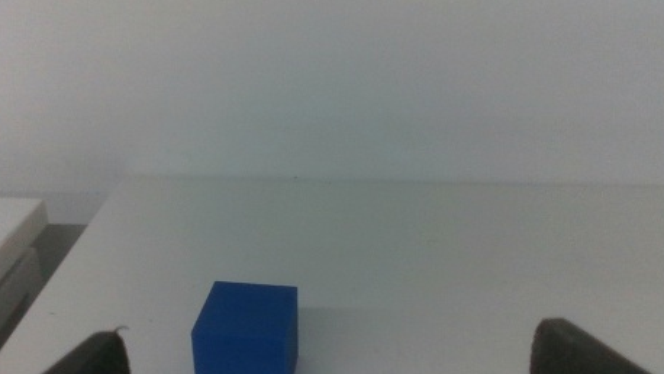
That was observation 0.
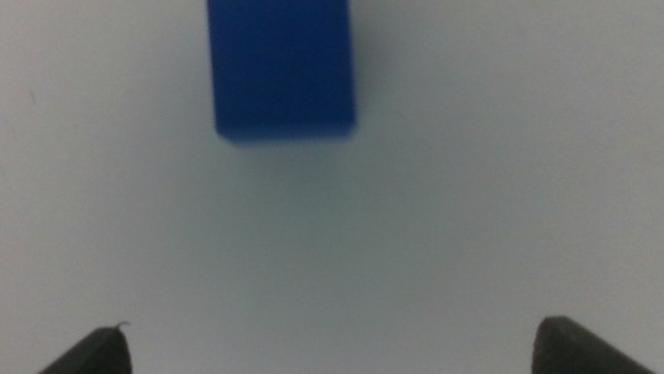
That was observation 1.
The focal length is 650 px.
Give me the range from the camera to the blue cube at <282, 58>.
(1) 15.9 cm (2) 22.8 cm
2
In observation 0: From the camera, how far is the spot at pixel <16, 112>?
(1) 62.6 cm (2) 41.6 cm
1
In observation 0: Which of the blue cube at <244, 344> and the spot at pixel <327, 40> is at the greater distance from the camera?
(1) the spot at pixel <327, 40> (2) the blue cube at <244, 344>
1
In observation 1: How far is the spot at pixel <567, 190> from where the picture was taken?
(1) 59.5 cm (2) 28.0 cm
2
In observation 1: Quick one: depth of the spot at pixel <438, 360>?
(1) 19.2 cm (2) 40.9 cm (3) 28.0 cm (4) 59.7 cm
3
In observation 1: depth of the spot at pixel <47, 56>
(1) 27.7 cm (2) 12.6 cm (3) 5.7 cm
1
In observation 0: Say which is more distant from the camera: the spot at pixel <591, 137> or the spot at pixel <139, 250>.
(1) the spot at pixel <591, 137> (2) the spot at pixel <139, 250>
1
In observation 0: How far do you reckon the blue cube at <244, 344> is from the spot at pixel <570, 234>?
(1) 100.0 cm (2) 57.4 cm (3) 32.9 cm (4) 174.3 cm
3
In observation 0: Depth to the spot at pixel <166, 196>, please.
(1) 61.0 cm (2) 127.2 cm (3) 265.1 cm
1
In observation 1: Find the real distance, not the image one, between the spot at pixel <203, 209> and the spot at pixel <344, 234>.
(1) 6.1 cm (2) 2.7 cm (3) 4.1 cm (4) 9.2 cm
1
